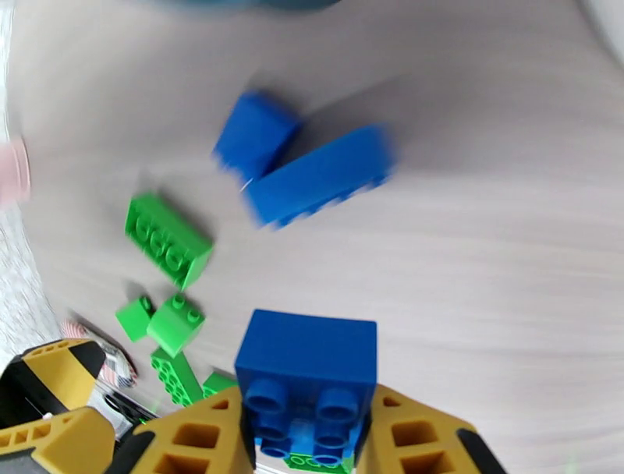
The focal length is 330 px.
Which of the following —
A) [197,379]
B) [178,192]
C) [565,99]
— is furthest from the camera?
[197,379]

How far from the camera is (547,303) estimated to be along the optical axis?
0.445ft

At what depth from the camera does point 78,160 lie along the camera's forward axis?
9.37 inches

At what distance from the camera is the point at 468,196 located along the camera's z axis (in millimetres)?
136

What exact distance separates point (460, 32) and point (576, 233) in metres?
0.109

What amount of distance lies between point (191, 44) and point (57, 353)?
20.8 centimetres

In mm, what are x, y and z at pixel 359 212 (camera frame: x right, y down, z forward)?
(25, -14, 160)

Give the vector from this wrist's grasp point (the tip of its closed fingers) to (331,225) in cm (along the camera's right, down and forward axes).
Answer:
(0.9, -5.7, 7.8)

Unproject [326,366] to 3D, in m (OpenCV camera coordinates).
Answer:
(0.004, 0.025, 0.064)

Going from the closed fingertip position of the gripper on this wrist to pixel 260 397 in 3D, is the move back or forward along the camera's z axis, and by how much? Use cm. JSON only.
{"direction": "back", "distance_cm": 2.3}

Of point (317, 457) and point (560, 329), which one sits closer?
point (317, 457)

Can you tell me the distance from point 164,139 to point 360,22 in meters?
0.138

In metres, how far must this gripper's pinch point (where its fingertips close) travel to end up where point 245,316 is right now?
0.136

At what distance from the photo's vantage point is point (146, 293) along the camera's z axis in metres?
0.259

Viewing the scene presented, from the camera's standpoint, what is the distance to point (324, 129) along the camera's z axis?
0.493ft

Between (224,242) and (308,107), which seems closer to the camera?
(308,107)

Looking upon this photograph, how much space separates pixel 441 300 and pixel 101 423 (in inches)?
6.68

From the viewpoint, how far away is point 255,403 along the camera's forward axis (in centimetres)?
6.5

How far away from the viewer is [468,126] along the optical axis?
0.124m

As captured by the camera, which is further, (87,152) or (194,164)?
(87,152)

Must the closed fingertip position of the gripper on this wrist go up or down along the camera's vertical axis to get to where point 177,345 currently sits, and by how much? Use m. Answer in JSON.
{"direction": "down", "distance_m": 0.028}

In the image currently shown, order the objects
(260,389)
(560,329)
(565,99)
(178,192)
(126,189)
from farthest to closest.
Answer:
1. (126,189)
2. (178,192)
3. (560,329)
4. (565,99)
5. (260,389)

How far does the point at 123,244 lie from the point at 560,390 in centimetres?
35.4

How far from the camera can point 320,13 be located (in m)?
0.127

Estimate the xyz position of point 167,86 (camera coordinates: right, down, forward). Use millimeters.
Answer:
(-88, -97, 174)

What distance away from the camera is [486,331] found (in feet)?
0.510

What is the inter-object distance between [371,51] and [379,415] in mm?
140
